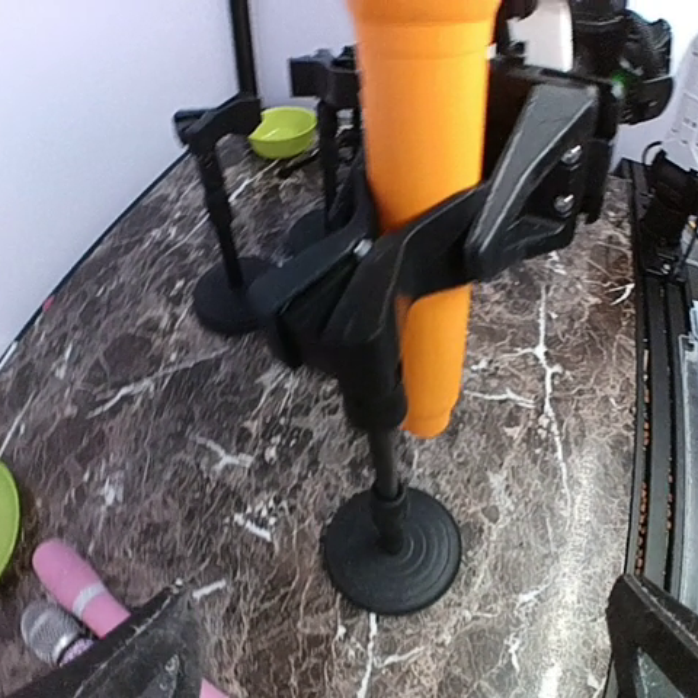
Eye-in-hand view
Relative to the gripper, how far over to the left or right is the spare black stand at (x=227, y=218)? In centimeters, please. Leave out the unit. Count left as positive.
16.7
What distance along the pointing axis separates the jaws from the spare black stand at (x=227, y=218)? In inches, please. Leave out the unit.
15.8
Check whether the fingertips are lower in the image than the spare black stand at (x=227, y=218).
yes
